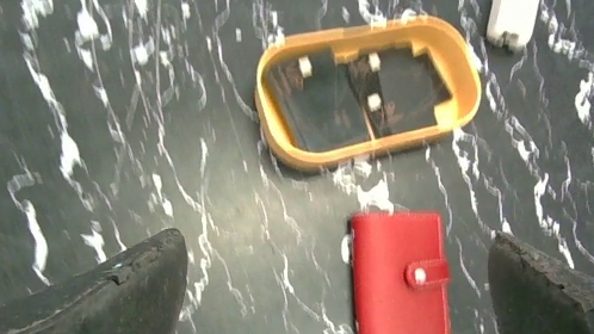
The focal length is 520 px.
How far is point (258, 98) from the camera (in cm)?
40.5
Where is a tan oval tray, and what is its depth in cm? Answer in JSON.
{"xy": [422, 33], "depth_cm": 47.1}
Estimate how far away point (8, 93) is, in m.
0.390
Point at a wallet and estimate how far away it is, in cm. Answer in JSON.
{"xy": [397, 257], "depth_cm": 41.4}
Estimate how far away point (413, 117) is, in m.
0.463
